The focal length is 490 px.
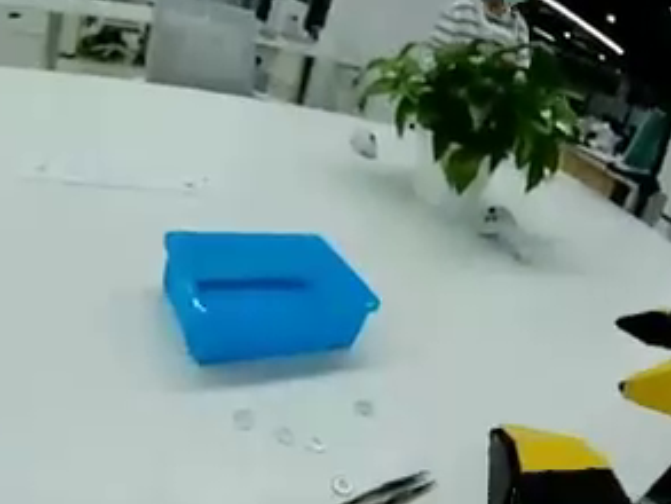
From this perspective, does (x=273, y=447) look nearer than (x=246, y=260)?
Yes

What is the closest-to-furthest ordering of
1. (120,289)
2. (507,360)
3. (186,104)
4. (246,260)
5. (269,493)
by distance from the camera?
(269,493) < (120,289) < (246,260) < (507,360) < (186,104)

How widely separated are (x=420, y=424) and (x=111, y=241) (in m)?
0.34

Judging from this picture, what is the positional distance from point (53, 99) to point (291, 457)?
2.522ft

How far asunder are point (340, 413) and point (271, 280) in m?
0.17

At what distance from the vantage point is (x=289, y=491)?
290 millimetres

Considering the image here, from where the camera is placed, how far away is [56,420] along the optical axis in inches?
10.30

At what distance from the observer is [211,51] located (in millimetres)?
1631

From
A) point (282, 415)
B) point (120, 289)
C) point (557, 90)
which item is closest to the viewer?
point (282, 415)

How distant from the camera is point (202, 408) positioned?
0.33m

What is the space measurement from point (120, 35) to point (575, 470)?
4.75m

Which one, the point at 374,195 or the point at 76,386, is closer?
the point at 76,386

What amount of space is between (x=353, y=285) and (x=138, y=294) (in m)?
0.20

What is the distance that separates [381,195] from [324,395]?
0.51 metres

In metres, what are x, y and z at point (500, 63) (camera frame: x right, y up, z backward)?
(0.290, 0.301, -0.736)

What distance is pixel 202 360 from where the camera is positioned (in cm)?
35.7

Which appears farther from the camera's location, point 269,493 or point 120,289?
point 120,289

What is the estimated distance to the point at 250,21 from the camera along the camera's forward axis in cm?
169.4

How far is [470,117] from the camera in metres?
0.75

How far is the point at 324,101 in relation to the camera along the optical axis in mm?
3667

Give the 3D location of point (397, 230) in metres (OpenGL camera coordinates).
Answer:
(0.093, 0.031, -0.723)

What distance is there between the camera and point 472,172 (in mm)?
749

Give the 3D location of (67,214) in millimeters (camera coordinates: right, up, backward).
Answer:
(-288, 36, -464)
